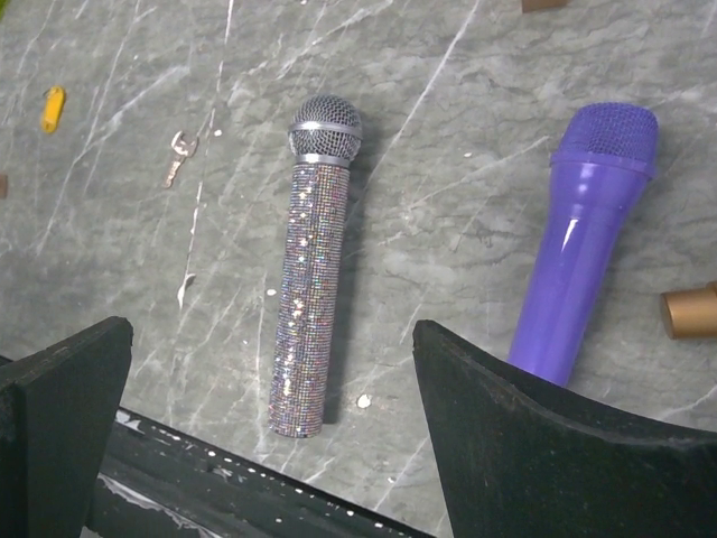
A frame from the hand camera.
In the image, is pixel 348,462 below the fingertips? Yes
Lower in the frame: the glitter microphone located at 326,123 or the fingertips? The fingertips
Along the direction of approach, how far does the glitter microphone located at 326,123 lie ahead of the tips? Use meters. ~0.189 m
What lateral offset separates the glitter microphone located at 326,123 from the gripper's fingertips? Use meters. Right by 0.030 m
